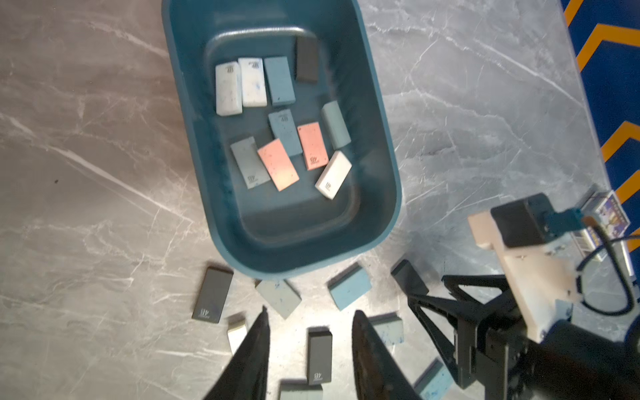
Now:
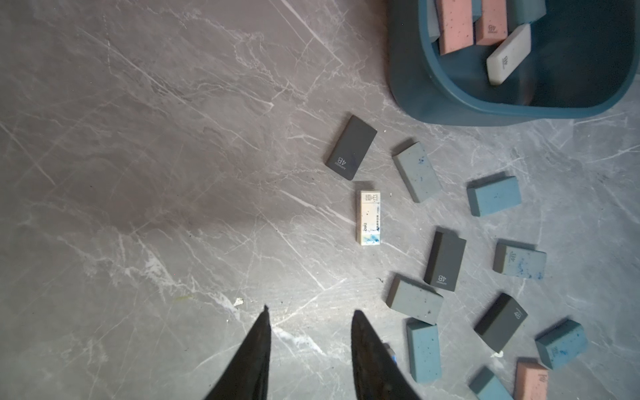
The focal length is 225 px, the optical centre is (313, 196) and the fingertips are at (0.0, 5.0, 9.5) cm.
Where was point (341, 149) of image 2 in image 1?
[202, 300]
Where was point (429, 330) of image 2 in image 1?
out of view
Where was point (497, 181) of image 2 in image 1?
[348, 277]
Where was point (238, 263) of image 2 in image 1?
out of view
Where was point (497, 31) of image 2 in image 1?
[318, 160]
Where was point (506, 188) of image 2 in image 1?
[357, 280]
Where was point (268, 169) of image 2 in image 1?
[140, 336]
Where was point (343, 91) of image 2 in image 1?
[198, 245]
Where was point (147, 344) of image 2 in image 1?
out of view
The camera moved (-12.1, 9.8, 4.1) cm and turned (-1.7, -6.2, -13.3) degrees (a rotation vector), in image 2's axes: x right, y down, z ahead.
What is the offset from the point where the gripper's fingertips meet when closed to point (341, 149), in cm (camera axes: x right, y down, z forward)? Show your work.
Same point in image 1: (202, 300)
Lens distortion: small
With the camera's turn undone = (202, 300) rotated by (1.7, 6.2, 13.3) degrees = (213, 263)
Shift in x = 213 - 341 = -128 px
Pixels from centre = 213 - 313 = -100 px
Depth = (focal length · move right - pixels from centre · move ahead) / shift = (225 · (-12.1) - (-100) · 4.1) / (-128) = (-2722.5 - (-410)) / (-128) = -2312.5 / (-128) = 18.1 cm
Right of the camera ≈ 2.2 cm
Down from the camera ≈ -3.5 cm
From the fingertips = (right, down, depth) - fingertips = (2.2, -3.5, 18.1) - (0.0, 5.0, 9.5) = (2.2, -8.5, 8.6) cm
Between the fingers? no
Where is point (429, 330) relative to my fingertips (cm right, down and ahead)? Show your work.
Same point in image 1: out of view, so can't triangulate
Depth by eye ≈ 19.4 cm
Right of the camera ≈ 10.1 cm
Down from the camera ≈ 10.9 cm
From the fingertips = (right, down, depth) - fingertips = (10.1, 10.9, 19.4) - (0.0, 5.0, 9.5) = (10.1, 5.9, 9.9) cm
Between the fingers? no
